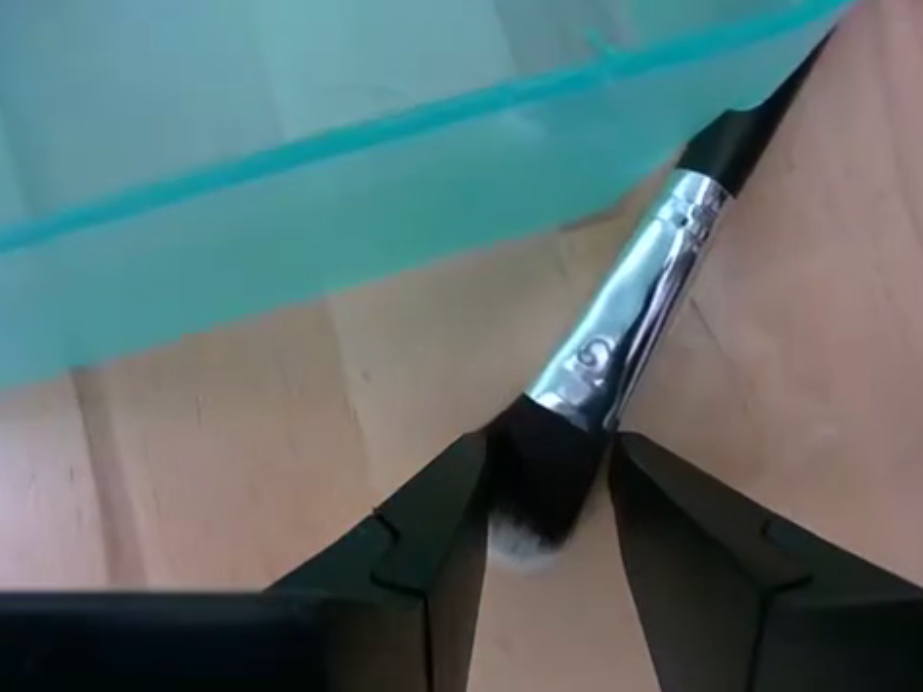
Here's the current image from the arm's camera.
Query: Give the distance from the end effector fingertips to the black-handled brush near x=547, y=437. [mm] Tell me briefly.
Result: Distance from the claw tips to the black-handled brush near x=547, y=437 is estimated at 10 millimetres.
